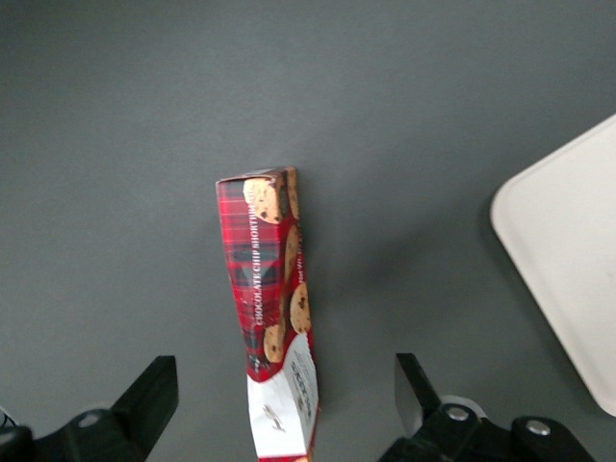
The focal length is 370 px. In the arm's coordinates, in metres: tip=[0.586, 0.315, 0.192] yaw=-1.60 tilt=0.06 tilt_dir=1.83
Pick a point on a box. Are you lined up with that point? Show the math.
Box: at (257, 201)
Going straight down, the gripper lands at: (307, 256)
Gap right in the picture ≈ -0.029 m
Gap up in the picture ≈ 0.059 m
Picture right, in the arm's axes = (cos(yaw), sin(yaw)) = (cos(-1.60), sin(-1.60)) = (-0.029, -1.000)
Picture up, in the arm's axes = (-sin(yaw), cos(yaw)) = (1.000, -0.029)
Move = gap right × picture right + gap up × picture up = -0.029 × (-0.029, -1.000) + 0.059 × (1.000, -0.029) = (0.060, 0.027) m
Goal = tip + move = (0.586, 0.315) + (0.060, 0.027) = (0.646, 0.342) m
Distance to move = √(0.060² + 0.027²) = 0.066 m
Lined up (within 0.02 m)? 0.066 ≥ 0.02, so no
